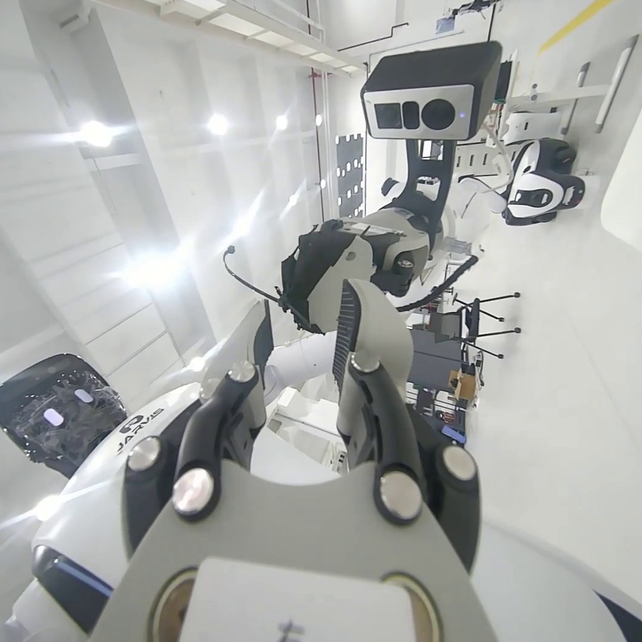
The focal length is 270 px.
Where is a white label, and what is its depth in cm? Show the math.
Pixel: (239, 600)
Edges: (191, 600), (409, 600)
Size in the image = 409 - 191 = 218 px
Physical size: about 3.8 cm
Depth = focal length * physical size / size in the image = 270 * 3.8 / 218 = 4.7 cm
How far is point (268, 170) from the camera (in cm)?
553.9
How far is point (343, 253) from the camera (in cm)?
14.3
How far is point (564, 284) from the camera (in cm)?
202.5
